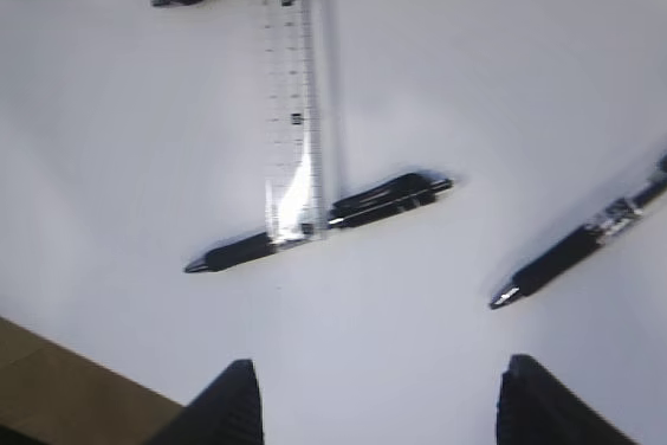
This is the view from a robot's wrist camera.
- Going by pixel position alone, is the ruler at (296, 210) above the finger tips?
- yes
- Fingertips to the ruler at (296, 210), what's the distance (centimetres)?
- 16.5 centimetres
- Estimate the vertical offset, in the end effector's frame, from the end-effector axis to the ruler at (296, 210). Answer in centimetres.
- down: 2.2 centimetres
